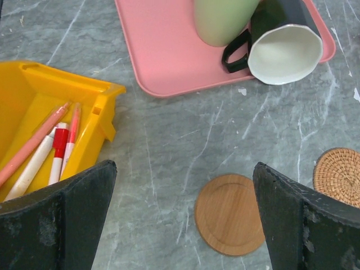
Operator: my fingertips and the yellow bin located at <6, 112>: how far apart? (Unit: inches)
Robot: I'd put it at 8.8 in.
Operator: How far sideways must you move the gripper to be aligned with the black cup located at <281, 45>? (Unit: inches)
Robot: 4.7 in to the right, more or less.
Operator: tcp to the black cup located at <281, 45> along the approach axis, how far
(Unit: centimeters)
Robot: Approximately 21.0 cm.
